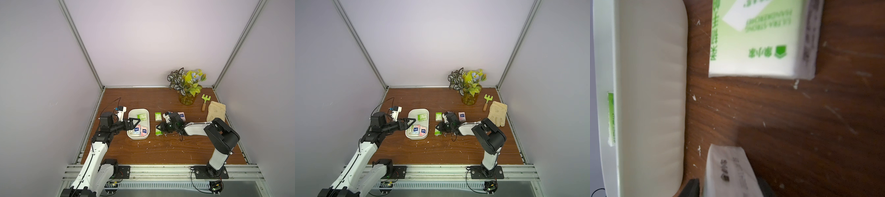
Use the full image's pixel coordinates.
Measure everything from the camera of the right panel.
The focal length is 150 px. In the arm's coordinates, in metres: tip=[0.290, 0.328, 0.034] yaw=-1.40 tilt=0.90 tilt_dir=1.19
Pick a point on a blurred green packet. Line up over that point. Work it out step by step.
Blurred green packet: pixel (730, 187)
Where the gripper would land: (742, 179)
Offset right in the picture: about 0.019 m (measured parallel to the ground, though from here the point appears left of the landing spot)
Offset up in the picture: about 0.014 m (measured parallel to the ground, though from here the point appears below the landing spot)
Picture right, in the arm's axes = (cos(yaw), sin(yaw)) = (cos(-1.40), sin(-1.40)) = (0.170, -0.985)
Picture up, in the arm's axes = (-sin(yaw), cos(yaw)) = (0.985, 0.170)
Move = offset right * picture right + offset up * picture up = 0.019 * (0.170, -0.985) + 0.014 * (0.985, 0.170) = (0.017, -0.016) m
Target = tip + move = (0.290, 0.328) + (0.017, -0.016) = (0.307, 0.312) m
Distance to move = sqrt(0.017^2 + (-0.016)^2) = 0.023 m
Already lined up (within 0.02 m)? 0.023 >= 0.02, so no
